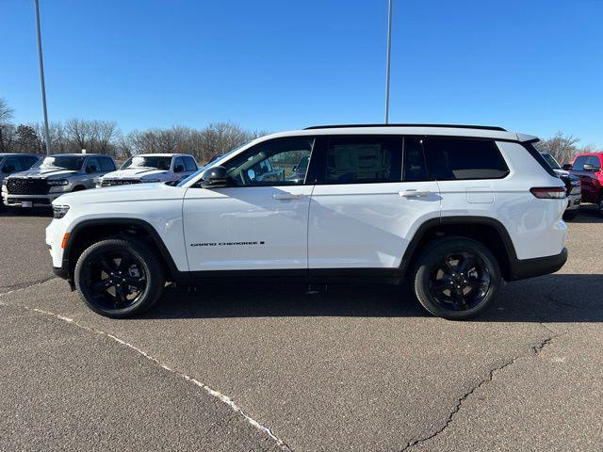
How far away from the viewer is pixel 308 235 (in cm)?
408

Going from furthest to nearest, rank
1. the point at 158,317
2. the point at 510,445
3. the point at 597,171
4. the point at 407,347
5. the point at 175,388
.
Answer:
the point at 597,171 → the point at 158,317 → the point at 407,347 → the point at 175,388 → the point at 510,445

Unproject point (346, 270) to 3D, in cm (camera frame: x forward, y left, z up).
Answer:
(417, -45, -45)

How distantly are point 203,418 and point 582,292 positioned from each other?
4.76m

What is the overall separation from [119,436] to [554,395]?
9.44 feet

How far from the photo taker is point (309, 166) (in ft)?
13.6

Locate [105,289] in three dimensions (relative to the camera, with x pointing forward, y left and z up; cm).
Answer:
(427, 201, -65)

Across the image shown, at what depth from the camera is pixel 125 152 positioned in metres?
71.4

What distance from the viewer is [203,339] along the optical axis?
12.4 ft

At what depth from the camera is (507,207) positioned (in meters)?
4.02

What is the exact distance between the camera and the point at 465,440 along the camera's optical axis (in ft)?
8.01

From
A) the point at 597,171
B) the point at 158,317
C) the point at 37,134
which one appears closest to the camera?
the point at 158,317

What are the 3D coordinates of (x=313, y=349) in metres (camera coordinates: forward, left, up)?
(3.58, -0.10, -1.06)

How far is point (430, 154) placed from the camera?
4.16m

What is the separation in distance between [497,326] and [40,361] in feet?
13.5

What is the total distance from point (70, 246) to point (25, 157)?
13.3 m

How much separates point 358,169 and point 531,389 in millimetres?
2350

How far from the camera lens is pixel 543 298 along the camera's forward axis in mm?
4863

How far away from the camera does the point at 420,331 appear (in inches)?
155

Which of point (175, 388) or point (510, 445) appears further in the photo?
point (175, 388)

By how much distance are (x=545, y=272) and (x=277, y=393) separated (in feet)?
10.0

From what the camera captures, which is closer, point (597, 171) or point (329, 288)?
point (329, 288)

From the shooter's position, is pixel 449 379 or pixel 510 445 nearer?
pixel 510 445
